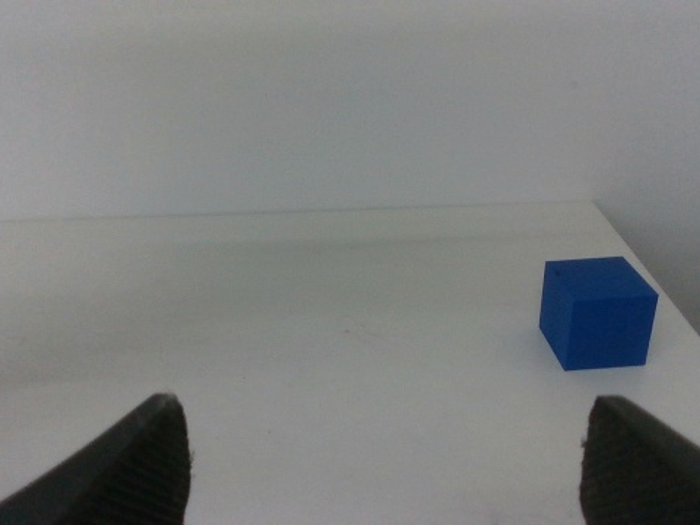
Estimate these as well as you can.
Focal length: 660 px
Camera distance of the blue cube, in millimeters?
379 mm
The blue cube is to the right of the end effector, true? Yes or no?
yes
